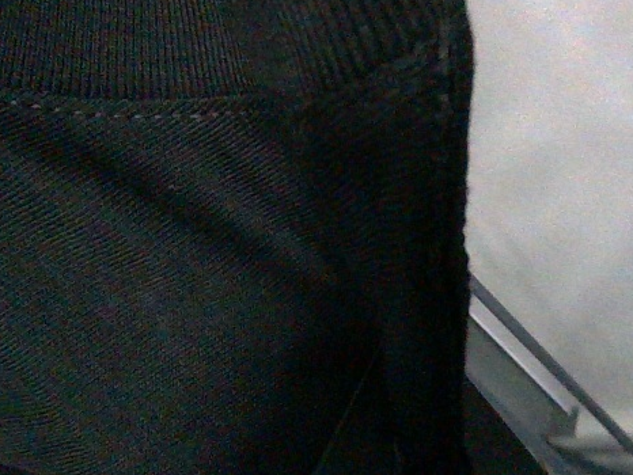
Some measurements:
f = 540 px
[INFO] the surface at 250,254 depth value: 3.6 inches
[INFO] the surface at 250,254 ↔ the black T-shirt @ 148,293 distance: 0.7 inches
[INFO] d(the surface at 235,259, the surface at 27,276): 1.4 inches
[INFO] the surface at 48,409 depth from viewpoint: 3.9 inches
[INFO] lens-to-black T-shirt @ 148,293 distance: 3.6 inches
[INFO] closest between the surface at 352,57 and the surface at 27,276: the surface at 352,57
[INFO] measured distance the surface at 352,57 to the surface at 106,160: 1.8 inches
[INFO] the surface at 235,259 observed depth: 3.6 inches
